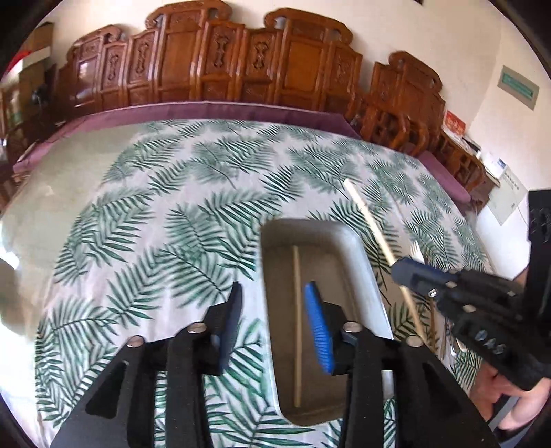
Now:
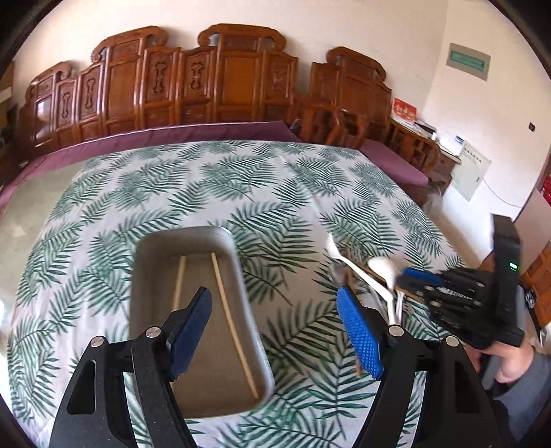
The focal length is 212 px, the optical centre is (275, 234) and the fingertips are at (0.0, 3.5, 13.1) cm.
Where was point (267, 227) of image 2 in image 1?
[364, 227]
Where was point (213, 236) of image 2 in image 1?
[335, 232]
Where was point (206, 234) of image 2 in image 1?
[326, 228]
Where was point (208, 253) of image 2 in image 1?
[315, 246]
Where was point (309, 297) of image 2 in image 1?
[402, 299]
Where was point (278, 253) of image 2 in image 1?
[377, 255]
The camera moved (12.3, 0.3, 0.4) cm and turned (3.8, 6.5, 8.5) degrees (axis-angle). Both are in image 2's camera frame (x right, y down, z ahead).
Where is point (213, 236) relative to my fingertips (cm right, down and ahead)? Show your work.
Match in image 1: (335, 232)
Lens distortion: small
Corrected for the turn = (335, 232) rotated by (-3.8, -6.5, -8.5) degrees = (310, 239)
Parallax in x = 310 - 213 = 97 px
Pixels from centre = 310 - 275 = 35 px
Depth = (focal length * move right - pixels from centre * move ahead) / parallax = (212 * 12.3 - 35 * 0.4) / 97 = (2607.6 - 14) / 97 = 2593.6 / 97 = 26.7 cm
Right of the camera ≈ -8.0 cm
Down from the camera ≈ 0.3 cm
Offset = (right, down, depth) - fingertips = (-8.0, 0.3, 26.7) - (0.0, 3.5, 13.1) = (-8.0, -3.2, 13.6) cm
Would the fingertips close on that exact spot? no
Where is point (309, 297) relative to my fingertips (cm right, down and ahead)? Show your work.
Match in image 1: (402, 299)
Lens distortion: too large to triangulate
Depth by eye ≈ 26.7 cm
Right of the camera ≈ 4.5 cm
Down from the camera ≈ 8.2 cm
Offset = (right, down, depth) - fingertips = (4.5, 8.2, 26.7) - (0.0, 3.5, 13.1) = (4.5, 4.7, 13.6) cm
Would the fingertips close on that exact spot? no
